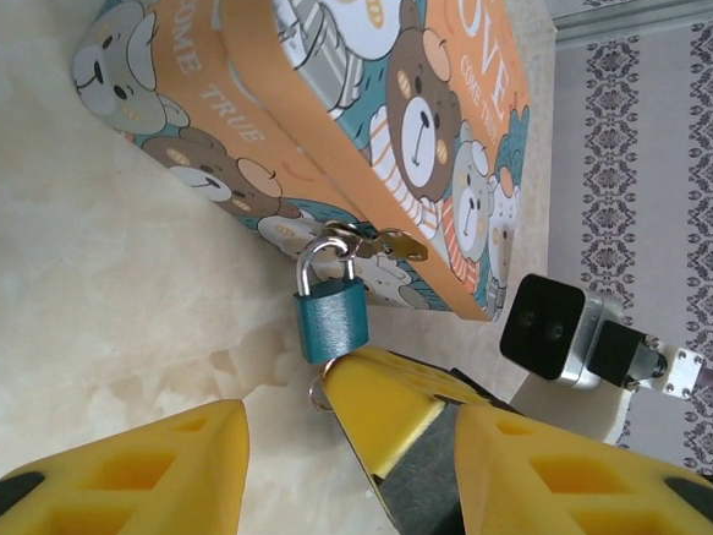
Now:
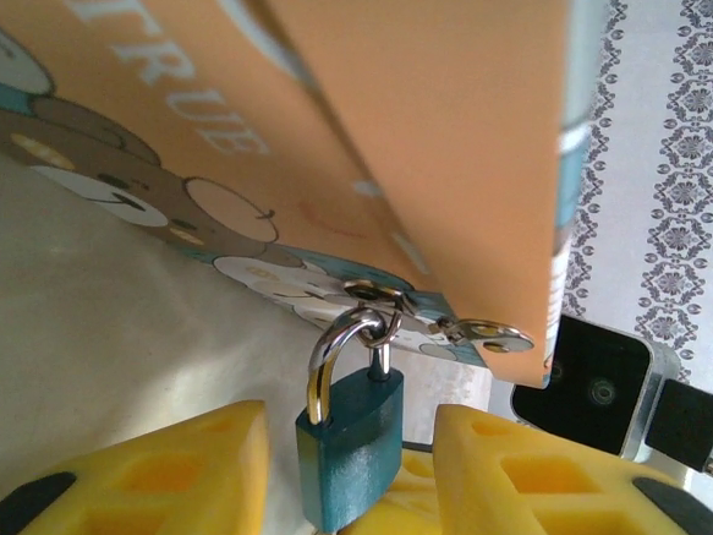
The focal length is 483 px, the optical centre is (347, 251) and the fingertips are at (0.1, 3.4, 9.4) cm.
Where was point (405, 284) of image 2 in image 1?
[353, 218]
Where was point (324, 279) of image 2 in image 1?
[316, 226]
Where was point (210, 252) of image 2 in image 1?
[255, 217]
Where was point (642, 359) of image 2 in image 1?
[580, 302]
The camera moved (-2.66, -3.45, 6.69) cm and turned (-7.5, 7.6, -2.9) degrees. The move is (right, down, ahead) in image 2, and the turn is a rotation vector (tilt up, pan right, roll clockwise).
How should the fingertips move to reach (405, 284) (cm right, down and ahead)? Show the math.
Match in image 1: (353, 218)
Lens distortion: small
With the camera's turn undone = (353, 218) rotated by (7.5, -7.6, 2.9) degrees = (291, 152)
Disparity in y = 152 - 284 = -132 px
Pixels from centre = 152 - 251 = -99 px
Depth = (focal length · move down - pixels from centre · move ahead) / disparity = (483 · (-3.45) - (-99) · 6.69) / (-132) = (-1666.35 - (-662.31)) / (-132) = -1004.04 / (-132) = 7.6 cm
Right of the camera = (x - centre x) · depth / focal length = (405 - 347) · 7.6 / 483 = 0.9 cm
Down from the camera = (y - centre y) · depth / focal length = (284 - 251) · 7.6 / 483 = 0.5 cm
From the fingertips = (right, down, depth) - fingertips = (0.9, 0.5, 7.6) - (0.1, 3.4, 9.4) = (0.8, -2.9, -1.8) cm
Between the fingers? no
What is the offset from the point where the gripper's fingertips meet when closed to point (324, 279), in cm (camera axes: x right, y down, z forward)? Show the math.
Match in image 1: (316, 226)
Lens distortion: small
With the camera's turn undone = (316, 226) rotated by (7.5, -7.6, 2.9) degrees = (253, 157)
Disparity in y = 157 - 279 = -122 px
Pixels from centre = 157 - 251 = -94 px
Depth = (focal length · move down - pixels from centre · move ahead) / disparity = (483 · (-3.45) - (-94) · 6.69) / (-122) = (-1666.35 - (-628.86)) / (-122) = -1037.49 / (-122) = 8.5 cm
Right of the camera = (x - centre x) · depth / focal length = (324 - 347) · 8.5 / 483 = -0.4 cm
Down from the camera = (y - centre y) · depth / focal length = (279 - 251) · 8.5 / 483 = 0.5 cm
From the fingertips = (right, down, depth) - fingertips = (-0.4, 0.5, 8.5) - (0.1, 3.4, 9.4) = (-0.5, -2.9, -0.9) cm
Between the fingers? no
